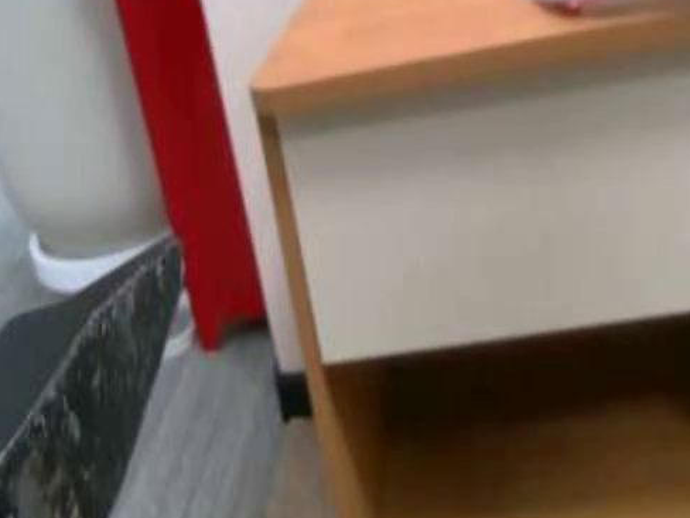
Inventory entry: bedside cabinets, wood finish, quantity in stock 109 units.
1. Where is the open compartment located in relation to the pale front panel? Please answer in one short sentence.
The open compartment is under the pale front panel.
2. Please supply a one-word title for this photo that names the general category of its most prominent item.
Furniture
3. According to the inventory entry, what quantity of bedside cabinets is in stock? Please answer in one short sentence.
The quantity in stock is 109 units.
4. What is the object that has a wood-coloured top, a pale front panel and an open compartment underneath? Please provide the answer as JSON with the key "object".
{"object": "nightstand"}
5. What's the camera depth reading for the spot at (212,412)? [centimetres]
roughly 98.4 cm
